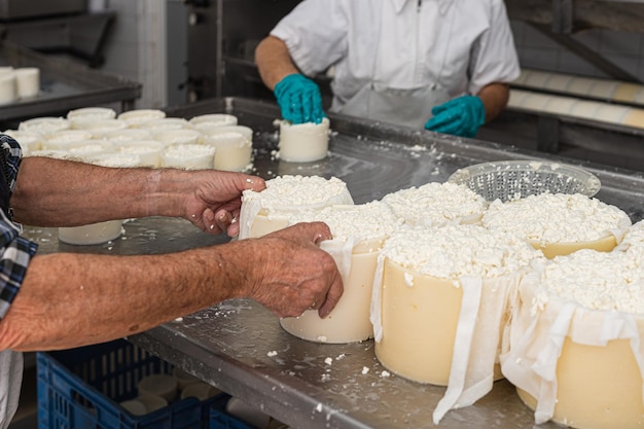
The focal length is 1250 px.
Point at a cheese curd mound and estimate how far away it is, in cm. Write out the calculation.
Location: (460, 252)
Edge pixels: (384, 248), (540, 254)
Apparent size = sqrt((540 - 384)^2 + (254 - 248)^2) = 156 px
Real size: about 19.7 cm
Depth = focal length * real size / apparent size = 1250 * 19.7 / 156 = 157.9 cm
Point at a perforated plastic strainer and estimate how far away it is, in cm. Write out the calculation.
Location: (526, 179)
Edge pixels: (448, 179), (600, 183)
Apparent size = sqrt((600 - 448)^2 + (183 - 179)^2) = 152 px
Real size: about 25.3 cm
Depth = focal length * real size / apparent size = 1250 * 25.3 / 152 = 208.1 cm
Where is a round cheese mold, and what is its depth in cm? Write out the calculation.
Location: (446, 306)
Edge pixels: (434, 421), (463, 225)
Apparent size = sqrt((463 - 434)^2 + (421 - 225)^2) = 198 px
Real size: about 24.5 cm
Depth = focal length * real size / apparent size = 1250 * 24.5 / 198 = 154.7 cm
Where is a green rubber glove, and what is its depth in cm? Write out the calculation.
Location: (458, 116)
Edge pixels: (425, 124), (485, 110)
Apparent size = sqrt((485 - 425)^2 + (124 - 110)^2) = 62 px
Real size: about 12.6 cm
Depth = focal length * real size / apparent size = 1250 * 12.6 / 62 = 254.0 cm
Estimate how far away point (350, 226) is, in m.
1.664
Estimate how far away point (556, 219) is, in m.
1.725
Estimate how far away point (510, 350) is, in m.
1.532
